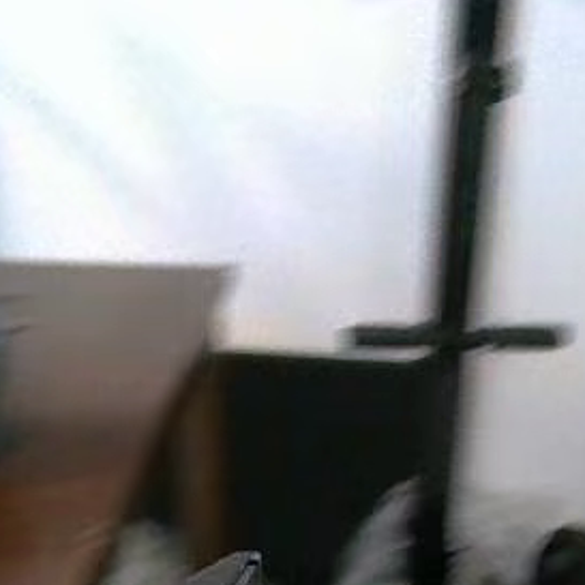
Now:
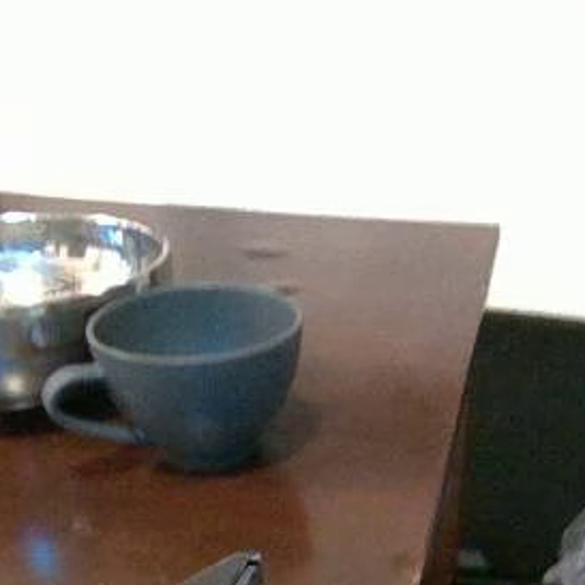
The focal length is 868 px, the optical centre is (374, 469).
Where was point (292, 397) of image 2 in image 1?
[12, 415]
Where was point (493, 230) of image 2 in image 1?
[232, 268]
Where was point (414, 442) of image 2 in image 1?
[120, 443]
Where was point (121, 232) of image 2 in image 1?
out of view
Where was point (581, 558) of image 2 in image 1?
[356, 574]
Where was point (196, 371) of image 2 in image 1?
out of view
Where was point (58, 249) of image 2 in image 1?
out of view
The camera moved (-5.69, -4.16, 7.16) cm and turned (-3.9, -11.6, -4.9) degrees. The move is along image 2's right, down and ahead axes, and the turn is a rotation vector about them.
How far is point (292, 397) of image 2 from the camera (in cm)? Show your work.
In image 1: (12, 415)
Lens distortion: small
Without the rotation = (12, 415) rotated by (3.9, 11.6, 4.9) degrees = (211, 338)
Disparity in x = 211 − 292 = -81 px
Pixels from centre = 211 − 374 = -163 px
Depth = (focal length × move right − pixels from centre × move ahead) ÷ disparity = (868 × (-5.69) − (-163) × 7.16) ÷ (-81) = (-4938.92 − (-1167.08)) ÷ (-81) = -3771.84 ÷ (-81) = 46.6 cm
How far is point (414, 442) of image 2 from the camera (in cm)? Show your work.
In image 1: (120, 443)
Lens distortion: small
Without the rotation = (120, 443) rotated by (3.9, 11.6, 4.9) degrees = (307, 372)
Disparity in x = 307 − 414 = -107 px
Pixels from centre = 307 − 374 = -67 px
Depth = (focal length × move right − pixels from centre × move ahead) ÷ disparity = (868 × (-5.69) − (-67) × 7.16) ÷ (-107) = (-4938.92 − (-479.72)) ÷ (-107) = -4459.2 ÷ (-107) = 41.7 cm
